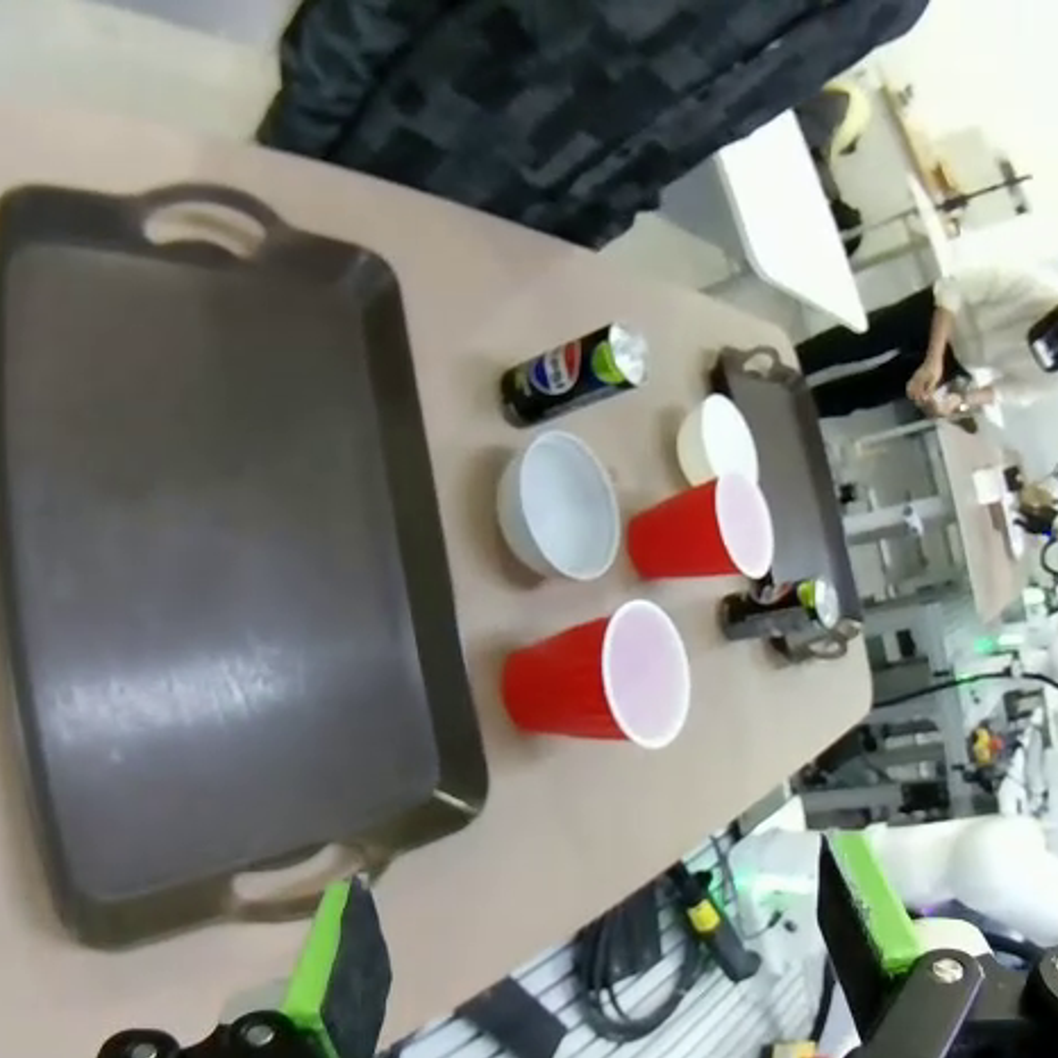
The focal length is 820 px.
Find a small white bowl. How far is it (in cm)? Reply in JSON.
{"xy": [557, 498], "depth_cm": 64.9}
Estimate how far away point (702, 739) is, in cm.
77.8
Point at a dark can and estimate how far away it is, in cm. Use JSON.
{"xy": [598, 364], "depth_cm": 58.1}
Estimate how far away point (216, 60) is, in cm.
150.0
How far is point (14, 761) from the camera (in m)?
0.32
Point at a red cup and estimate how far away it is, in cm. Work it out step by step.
Pixel: (568, 698)
Opposite edges: (520, 728), (686, 656)
Apparent span = √((686 − 520)² + (728 − 656)²) = 181 px
Physical span ≈ 12.9 cm
Depth = focal length × physical span / apparent span = 820 × 12.9 / 181 = 58.4 cm
